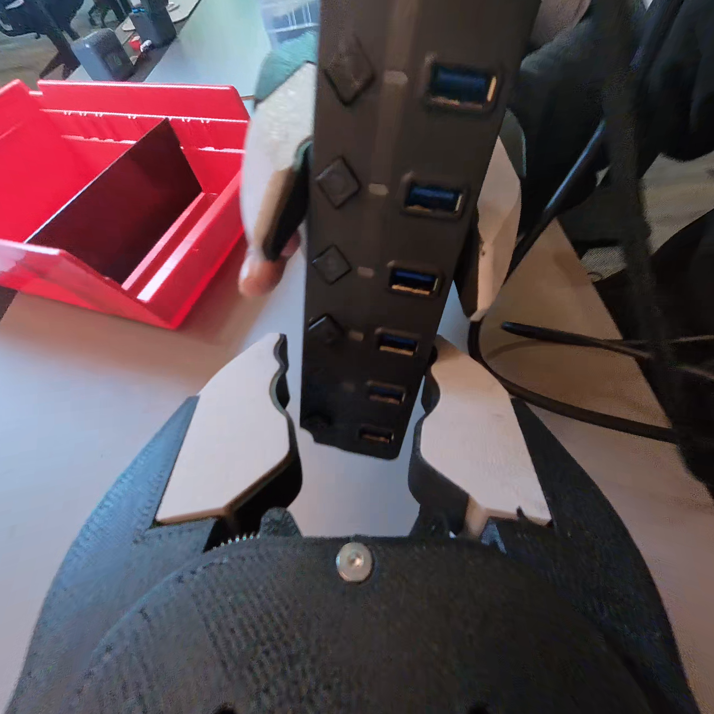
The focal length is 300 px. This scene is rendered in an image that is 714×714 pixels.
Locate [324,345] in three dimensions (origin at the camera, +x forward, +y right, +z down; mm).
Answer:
(106, -11, -4)

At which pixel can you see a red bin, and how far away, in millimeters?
(116,193), 277 millimeters

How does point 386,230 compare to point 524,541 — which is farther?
point 386,230

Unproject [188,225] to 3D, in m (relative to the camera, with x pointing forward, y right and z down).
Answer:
(0.340, -0.191, -0.150)

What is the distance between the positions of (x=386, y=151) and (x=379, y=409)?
8.3cm

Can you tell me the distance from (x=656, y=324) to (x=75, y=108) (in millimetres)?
576

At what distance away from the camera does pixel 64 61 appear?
2.295m

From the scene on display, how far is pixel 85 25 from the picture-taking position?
3.154 meters

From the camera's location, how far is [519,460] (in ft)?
0.235

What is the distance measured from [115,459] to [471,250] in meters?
0.275

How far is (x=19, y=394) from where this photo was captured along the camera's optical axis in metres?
0.260

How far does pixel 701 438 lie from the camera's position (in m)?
0.188

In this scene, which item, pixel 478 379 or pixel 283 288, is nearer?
pixel 478 379

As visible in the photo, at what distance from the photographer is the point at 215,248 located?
0.274 meters

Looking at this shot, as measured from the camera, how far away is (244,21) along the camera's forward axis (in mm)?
658

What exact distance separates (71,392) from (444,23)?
341 mm

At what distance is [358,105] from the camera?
7.1 cm

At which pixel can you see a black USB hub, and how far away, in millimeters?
(370,231), 85 millimeters
